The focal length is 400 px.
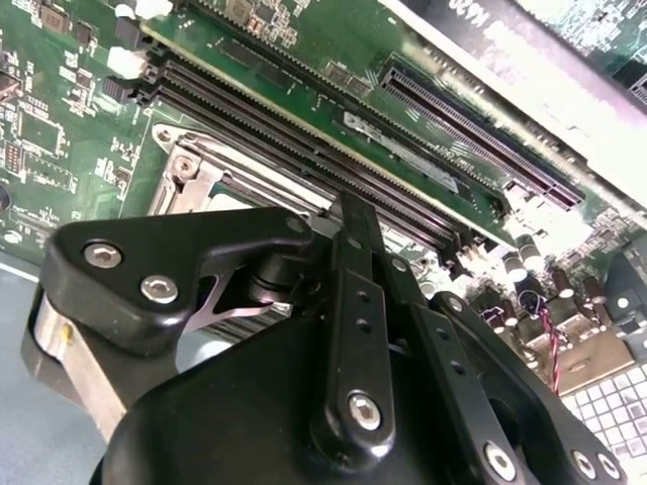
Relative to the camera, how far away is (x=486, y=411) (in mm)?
73

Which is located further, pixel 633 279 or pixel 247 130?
pixel 633 279

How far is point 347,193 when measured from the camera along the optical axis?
149 mm

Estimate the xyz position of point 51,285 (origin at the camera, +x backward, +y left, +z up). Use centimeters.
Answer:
(-7.0, 4.7, -0.8)

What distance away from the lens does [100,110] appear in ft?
0.503

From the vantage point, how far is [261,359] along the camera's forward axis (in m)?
0.071

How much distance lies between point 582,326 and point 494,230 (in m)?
0.090

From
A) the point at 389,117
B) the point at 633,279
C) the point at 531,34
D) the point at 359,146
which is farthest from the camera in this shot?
the point at 633,279

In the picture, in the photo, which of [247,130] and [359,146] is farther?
[247,130]

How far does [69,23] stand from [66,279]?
0.368 feet

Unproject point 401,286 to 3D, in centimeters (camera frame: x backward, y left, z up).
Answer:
(-11.0, -2.2, -1.3)

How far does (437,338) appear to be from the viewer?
0.087 m

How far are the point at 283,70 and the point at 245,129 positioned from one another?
29 mm

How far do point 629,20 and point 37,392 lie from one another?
269mm

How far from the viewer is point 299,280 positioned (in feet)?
0.360

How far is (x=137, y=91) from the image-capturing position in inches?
5.18

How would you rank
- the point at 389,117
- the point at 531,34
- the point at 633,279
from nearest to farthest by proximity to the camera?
the point at 531,34 → the point at 389,117 → the point at 633,279

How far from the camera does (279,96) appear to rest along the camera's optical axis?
115 mm

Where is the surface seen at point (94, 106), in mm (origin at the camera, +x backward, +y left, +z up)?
(-152, 87, 51)

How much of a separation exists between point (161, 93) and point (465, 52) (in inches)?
4.45

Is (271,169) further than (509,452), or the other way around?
(271,169)

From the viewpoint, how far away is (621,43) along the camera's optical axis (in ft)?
0.396

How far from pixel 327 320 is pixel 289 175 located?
0.092m
